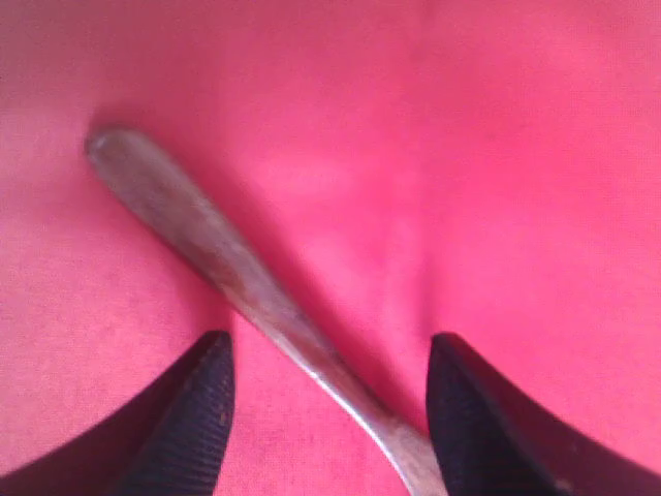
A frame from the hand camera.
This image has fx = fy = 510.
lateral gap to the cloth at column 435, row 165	Right: 1.1 inches
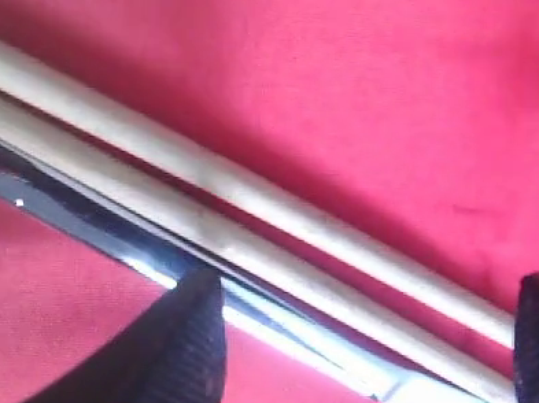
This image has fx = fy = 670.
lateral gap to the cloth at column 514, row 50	Right: 1.1 inches
